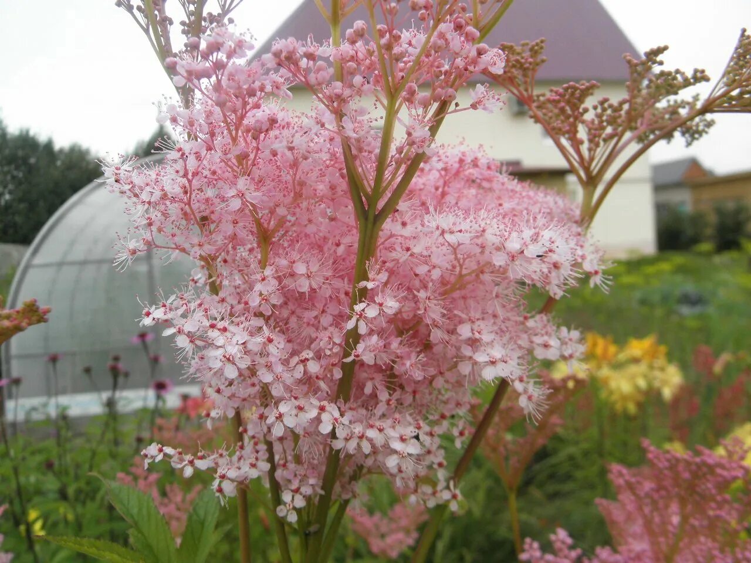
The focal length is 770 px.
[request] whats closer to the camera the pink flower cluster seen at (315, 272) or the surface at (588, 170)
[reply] pink flower cluster seen at (315, 272)
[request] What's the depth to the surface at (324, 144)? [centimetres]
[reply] 34.9
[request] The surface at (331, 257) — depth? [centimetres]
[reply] 36.1
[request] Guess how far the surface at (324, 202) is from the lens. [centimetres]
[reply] 36.0
